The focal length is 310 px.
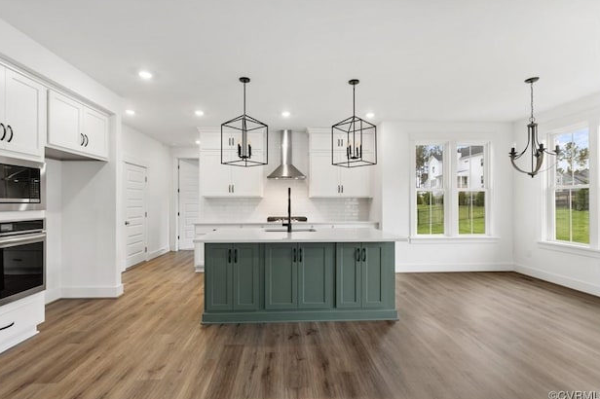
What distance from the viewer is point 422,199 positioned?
571cm

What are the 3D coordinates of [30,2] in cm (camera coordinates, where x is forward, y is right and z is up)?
(227, -201, 147)

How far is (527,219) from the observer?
533 cm

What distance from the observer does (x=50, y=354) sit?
2525 millimetres

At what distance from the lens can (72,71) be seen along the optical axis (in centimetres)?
327

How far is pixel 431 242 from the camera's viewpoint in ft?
18.3

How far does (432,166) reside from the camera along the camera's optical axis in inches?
226

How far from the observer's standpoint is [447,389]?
6.74ft

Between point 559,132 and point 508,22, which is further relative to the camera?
point 559,132

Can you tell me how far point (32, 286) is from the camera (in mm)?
2805

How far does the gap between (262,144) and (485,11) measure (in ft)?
14.2

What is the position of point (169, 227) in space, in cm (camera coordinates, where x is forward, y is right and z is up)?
(769, -329, -70)

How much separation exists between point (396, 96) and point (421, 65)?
974 millimetres

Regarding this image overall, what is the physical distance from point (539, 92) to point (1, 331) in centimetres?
643

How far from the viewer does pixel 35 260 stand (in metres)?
2.86

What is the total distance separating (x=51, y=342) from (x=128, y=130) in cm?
411

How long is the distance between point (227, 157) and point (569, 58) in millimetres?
5066

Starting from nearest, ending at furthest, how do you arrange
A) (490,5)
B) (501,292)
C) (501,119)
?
(490,5)
(501,292)
(501,119)

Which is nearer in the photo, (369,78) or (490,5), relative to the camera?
(490,5)

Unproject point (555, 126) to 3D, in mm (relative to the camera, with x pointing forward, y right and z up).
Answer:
(4780, 3976, 1144)

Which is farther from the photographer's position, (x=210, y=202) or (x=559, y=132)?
(x=210, y=202)

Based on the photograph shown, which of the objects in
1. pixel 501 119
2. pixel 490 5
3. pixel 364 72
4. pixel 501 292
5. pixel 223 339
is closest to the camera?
pixel 490 5

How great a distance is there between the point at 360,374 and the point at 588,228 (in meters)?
4.31
